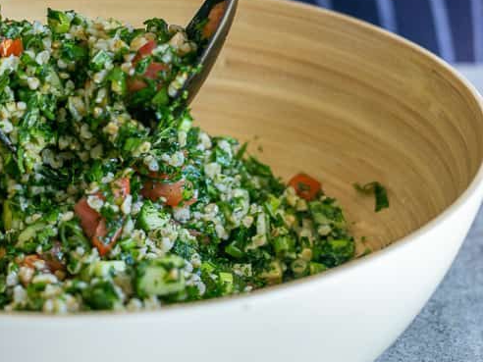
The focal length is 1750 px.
Check whether the width of the diced tomato seen at 98,221 is under 7.7 millimetres. No.
Say the depth of the diced tomato seen at 98,221. (in millimeters) 605 millimetres.
